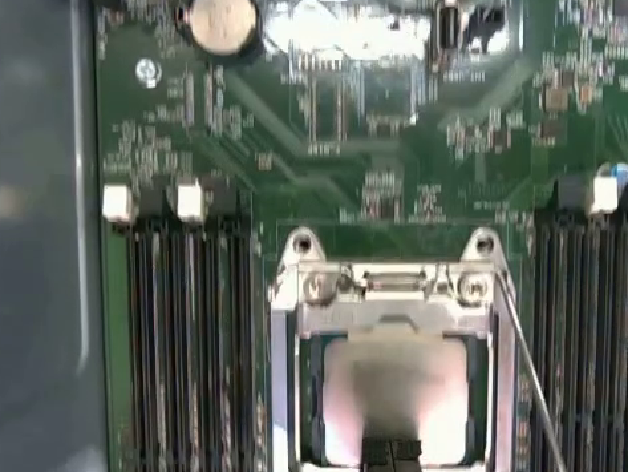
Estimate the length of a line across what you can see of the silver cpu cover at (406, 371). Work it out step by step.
Real size ≈ 7.6 cm
Edges: (271, 371), (515, 371)
Size in pixels = 515 - 271 = 244 px
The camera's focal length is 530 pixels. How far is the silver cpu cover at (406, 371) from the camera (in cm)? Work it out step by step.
Distance from the camera = focal length * real size / size in pixels = 530 * 7.6 / 244 = 16.5 cm
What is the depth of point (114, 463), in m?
0.165
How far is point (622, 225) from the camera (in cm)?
15.5
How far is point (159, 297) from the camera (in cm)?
16.1
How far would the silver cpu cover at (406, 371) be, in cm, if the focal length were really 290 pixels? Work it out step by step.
Distance from the camera = focal length * real size / size in pixels = 290 * 7.6 / 244 = 9.0 cm
